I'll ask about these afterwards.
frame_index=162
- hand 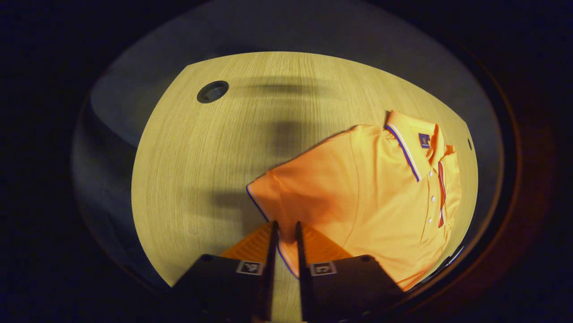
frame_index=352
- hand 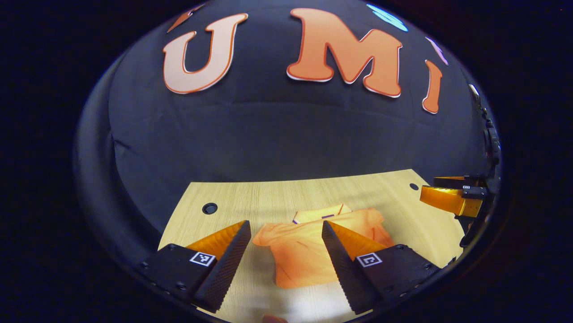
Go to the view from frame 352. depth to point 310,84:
0.32 m
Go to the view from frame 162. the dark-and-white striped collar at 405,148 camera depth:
0.16 m
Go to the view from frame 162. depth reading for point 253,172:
0.17 m
